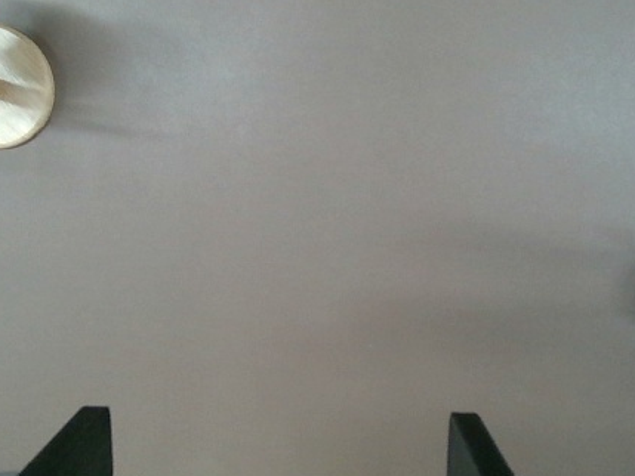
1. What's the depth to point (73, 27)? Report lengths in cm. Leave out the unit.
60.1
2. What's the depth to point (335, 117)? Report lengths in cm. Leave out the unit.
61.5
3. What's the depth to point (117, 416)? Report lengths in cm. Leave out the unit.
67.6
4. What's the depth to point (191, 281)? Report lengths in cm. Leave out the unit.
64.8
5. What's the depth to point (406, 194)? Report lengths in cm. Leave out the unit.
62.9
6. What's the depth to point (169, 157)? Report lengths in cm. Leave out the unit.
62.4
